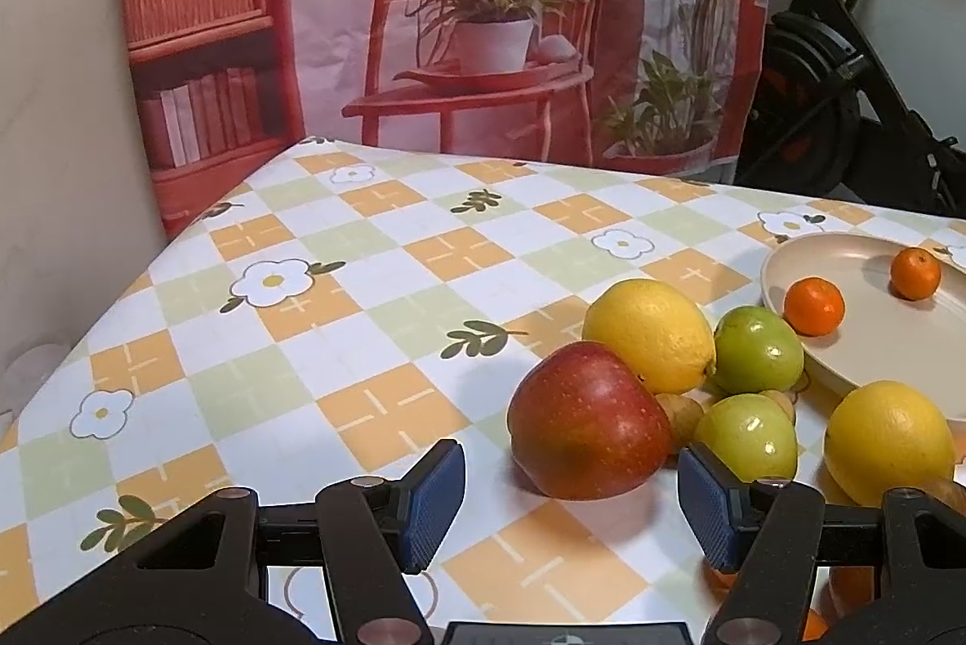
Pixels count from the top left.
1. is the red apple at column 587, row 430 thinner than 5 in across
Yep.
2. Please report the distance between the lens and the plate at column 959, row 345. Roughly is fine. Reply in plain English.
It's about 14 in away.
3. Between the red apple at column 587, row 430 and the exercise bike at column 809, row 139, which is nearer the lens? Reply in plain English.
Pretty sure it's the red apple.
